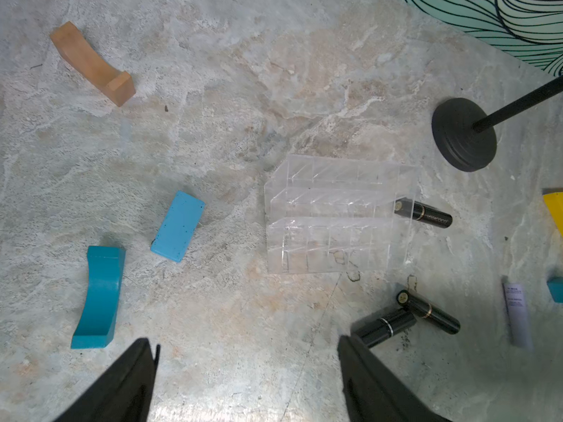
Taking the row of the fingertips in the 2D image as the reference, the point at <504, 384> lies below it.
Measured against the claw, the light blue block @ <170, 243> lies left.
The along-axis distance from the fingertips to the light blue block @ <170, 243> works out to 11.3 centimetres.
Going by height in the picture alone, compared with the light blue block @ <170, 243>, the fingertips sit lower.
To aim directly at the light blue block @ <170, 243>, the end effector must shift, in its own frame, down.
